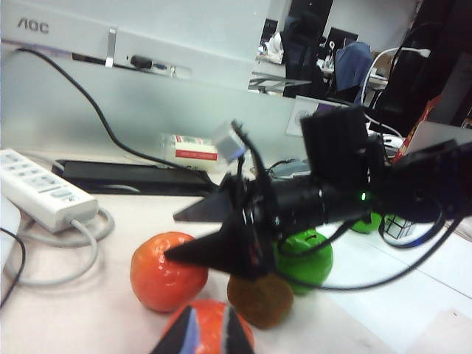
The axial distance from the jaws to the kiwi is 0.167 metres.
